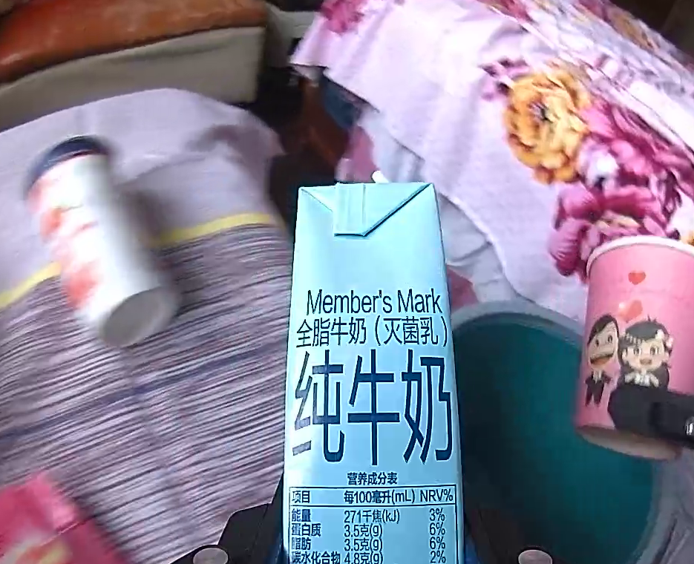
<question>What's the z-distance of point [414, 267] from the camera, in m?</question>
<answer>I'd say 0.11 metres.</answer>
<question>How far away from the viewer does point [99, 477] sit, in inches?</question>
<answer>Its depth is about 6 inches.</answer>
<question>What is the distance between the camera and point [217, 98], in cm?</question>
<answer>Maybe 104 centimetres.</answer>
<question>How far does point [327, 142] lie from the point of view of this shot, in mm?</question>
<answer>It's 827 millimetres away.</answer>
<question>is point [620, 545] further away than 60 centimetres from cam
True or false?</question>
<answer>False.</answer>
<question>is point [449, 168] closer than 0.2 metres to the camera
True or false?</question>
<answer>False.</answer>
